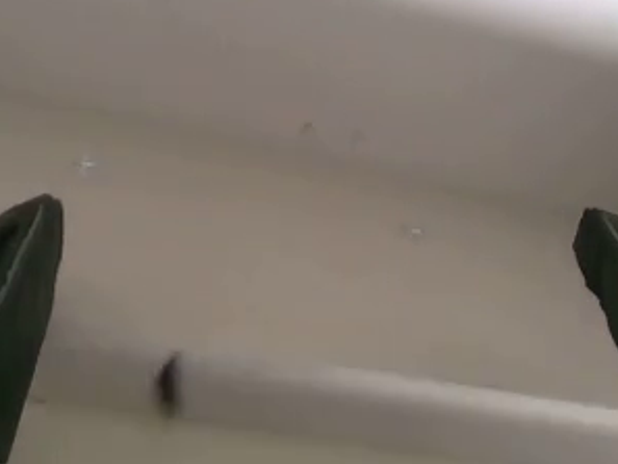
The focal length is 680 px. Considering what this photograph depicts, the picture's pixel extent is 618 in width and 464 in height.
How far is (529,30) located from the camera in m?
0.269

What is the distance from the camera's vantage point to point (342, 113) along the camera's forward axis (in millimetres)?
277

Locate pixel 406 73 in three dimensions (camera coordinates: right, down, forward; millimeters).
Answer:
(39, -63, 273)

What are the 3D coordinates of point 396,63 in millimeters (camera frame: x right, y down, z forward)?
(34, -67, 271)

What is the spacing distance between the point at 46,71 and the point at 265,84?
0.275ft

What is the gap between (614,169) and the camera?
0.957 ft

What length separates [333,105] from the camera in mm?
275

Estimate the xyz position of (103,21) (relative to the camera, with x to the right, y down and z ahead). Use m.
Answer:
(-0.077, -0.078, 0.250)

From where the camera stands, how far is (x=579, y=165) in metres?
0.294

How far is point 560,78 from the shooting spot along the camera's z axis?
27.8 cm

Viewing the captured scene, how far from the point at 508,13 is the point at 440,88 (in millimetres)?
37

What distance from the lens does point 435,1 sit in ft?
0.857

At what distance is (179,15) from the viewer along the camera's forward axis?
0.831 ft

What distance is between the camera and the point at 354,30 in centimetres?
26.3
